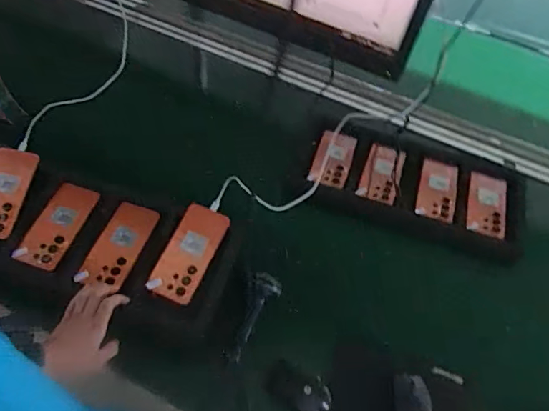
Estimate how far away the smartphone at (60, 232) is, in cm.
81.9
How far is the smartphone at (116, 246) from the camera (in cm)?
79.3
